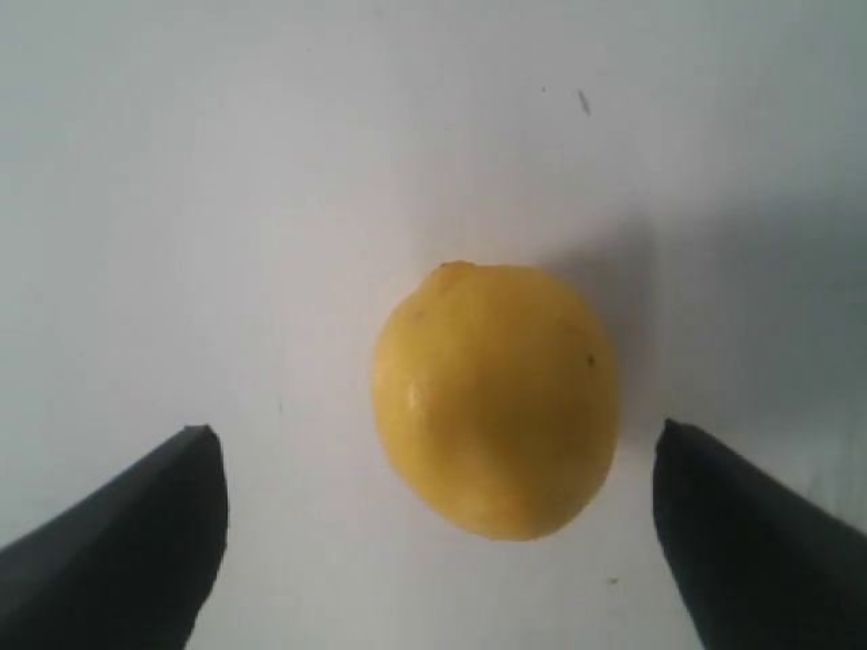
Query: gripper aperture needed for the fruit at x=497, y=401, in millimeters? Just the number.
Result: 55
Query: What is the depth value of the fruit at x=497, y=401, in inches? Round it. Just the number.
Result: 5
